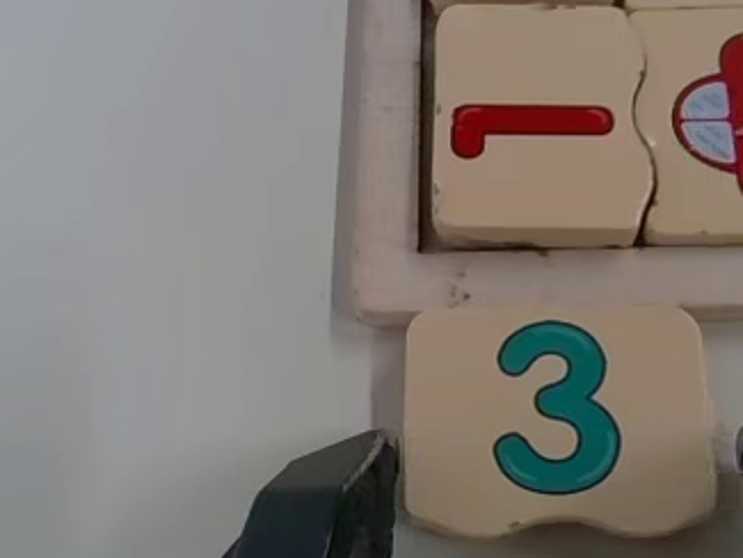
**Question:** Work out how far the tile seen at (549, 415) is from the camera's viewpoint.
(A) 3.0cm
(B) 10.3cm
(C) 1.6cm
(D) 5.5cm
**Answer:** (B) 10.3cm

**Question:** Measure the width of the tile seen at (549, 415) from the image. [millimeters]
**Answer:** 25mm

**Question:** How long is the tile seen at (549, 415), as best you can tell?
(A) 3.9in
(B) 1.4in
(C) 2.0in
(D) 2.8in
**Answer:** (B) 1.4in

